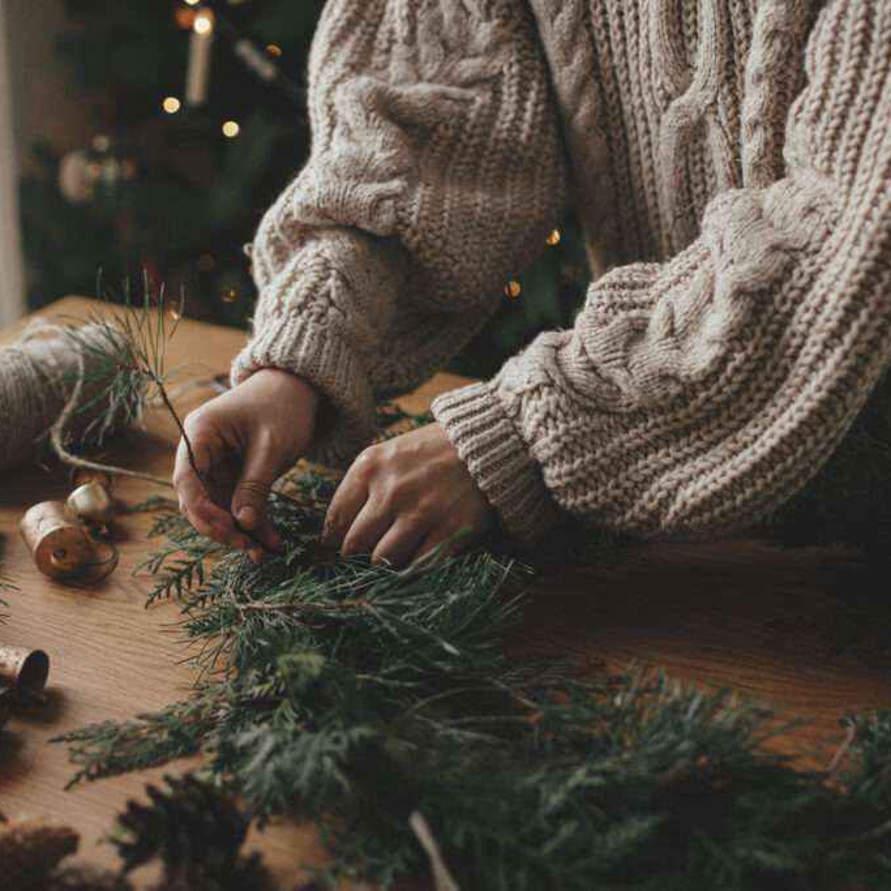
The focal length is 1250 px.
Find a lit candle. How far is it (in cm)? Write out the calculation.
Position in the image: (200, 59)
Opposite edges: (195, 106), (205, 9)
Apparent size = sqrt((205 - 195)^2 + (106 - 9)^2) = 98 px
True size: about 11.0 cm
Distance = focal length * true size / apparent size = 1250 * 11.0 / 98 = 140.3 cm
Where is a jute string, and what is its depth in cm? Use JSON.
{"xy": [1, 402], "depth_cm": 78.9}
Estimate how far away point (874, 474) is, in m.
0.712
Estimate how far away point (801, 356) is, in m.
0.608
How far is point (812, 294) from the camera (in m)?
0.606
